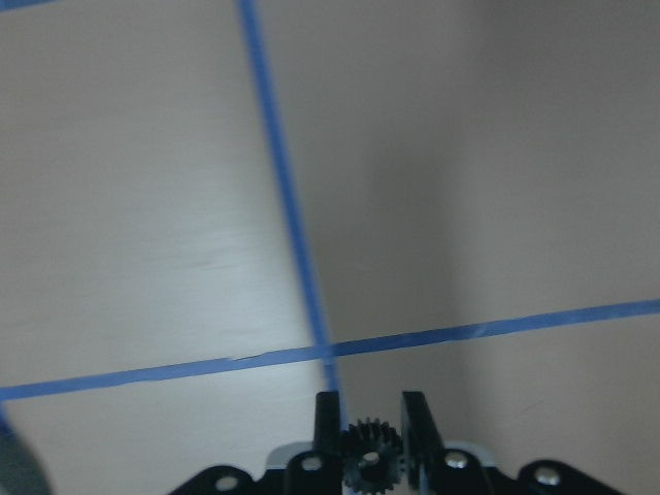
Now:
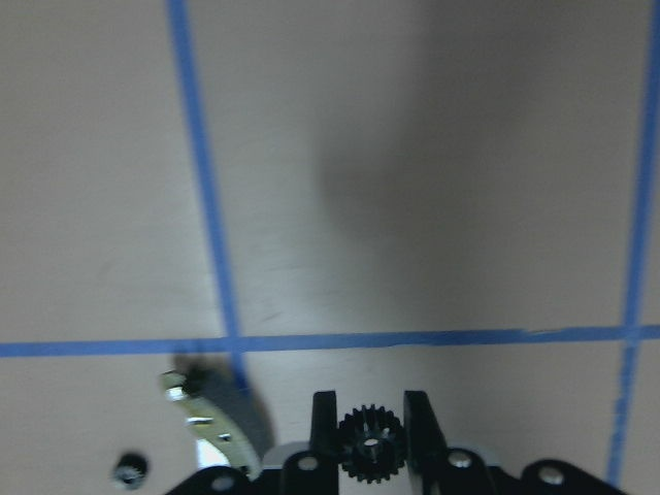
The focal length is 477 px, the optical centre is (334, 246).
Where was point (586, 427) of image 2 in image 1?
hidden
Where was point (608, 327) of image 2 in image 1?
[304, 348]
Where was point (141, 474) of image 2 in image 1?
out of view
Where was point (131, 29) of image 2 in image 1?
out of view
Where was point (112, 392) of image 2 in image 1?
out of view
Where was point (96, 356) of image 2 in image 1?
out of view
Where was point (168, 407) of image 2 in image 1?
out of view
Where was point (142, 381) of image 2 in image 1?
out of view
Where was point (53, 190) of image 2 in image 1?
out of view
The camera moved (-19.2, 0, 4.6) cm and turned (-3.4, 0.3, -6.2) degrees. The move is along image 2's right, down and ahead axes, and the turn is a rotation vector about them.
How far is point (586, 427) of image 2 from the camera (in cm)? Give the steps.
In image 1: hidden, so can't triangulate
Depth: about 30.5 cm
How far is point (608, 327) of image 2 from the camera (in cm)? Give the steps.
In image 1: (304, 348)
Lens distortion: small
Without the rotation = (304, 348) rotated by (3.4, -0.3, 6.2) degrees = (293, 315)
Parallax in x = 293 - 608 = -315 px
Pixels from centre = 293 - 334 = -41 px
Depth = (focal length * move right - pixels from centre * move ahead) / parallax = (477 * (-19.2) - (-41) * 4.6) / (-315) = (-9158.4 - (-188.6)) / (-315) = -8969.8 / (-315) = 28.5 cm
